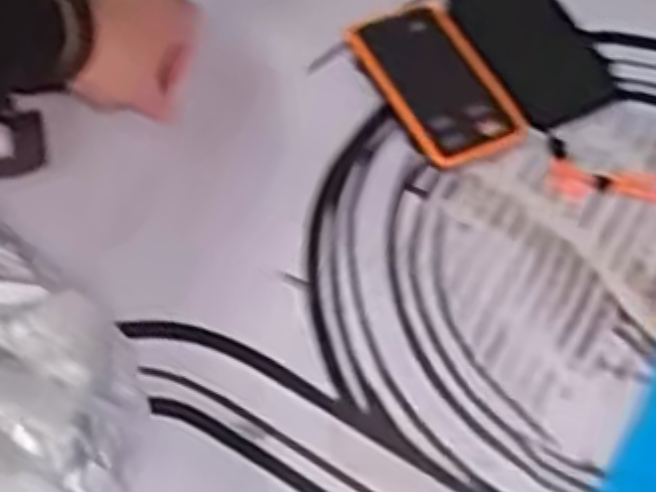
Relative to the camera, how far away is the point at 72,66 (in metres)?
0.630

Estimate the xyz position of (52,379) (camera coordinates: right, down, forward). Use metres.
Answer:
(-0.121, 0.059, 0.533)

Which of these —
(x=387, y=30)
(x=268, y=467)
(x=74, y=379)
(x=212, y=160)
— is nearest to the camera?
(x=74, y=379)

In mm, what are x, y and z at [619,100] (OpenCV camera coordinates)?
(197, -99, 831)

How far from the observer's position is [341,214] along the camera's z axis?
2.492ft

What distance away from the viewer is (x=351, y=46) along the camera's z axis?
811 millimetres

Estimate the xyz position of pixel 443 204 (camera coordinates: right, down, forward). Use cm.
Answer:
(7.1, -2.6, 75.2)

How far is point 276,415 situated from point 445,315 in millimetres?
119

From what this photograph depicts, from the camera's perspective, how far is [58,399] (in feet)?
1.722

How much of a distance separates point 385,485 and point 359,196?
198 millimetres

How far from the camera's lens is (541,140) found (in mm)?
790

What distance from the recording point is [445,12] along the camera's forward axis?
84.9 centimetres

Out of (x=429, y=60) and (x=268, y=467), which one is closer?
(x=268, y=467)

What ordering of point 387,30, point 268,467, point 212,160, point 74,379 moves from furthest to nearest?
point 387,30 > point 212,160 > point 268,467 > point 74,379

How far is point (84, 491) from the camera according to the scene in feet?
1.697

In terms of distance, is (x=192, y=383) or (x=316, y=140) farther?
(x=316, y=140)

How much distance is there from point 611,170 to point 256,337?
25.5cm

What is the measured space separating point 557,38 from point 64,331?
456 millimetres

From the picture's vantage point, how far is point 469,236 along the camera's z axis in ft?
2.424

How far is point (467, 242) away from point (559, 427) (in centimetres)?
12.8

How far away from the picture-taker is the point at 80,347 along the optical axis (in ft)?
1.781

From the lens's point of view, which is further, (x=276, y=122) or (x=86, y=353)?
(x=276, y=122)

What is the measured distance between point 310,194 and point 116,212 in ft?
0.403
